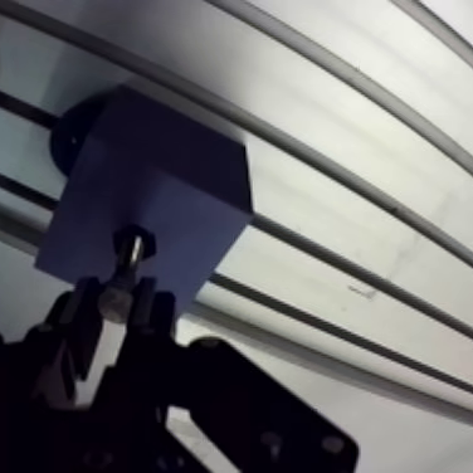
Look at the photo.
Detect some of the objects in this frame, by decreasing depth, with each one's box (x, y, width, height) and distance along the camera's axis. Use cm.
1. dark blue round object: [49, 93, 60, 84], 23.9 cm
2. blue box: [35, 88, 218, 225], 18.6 cm

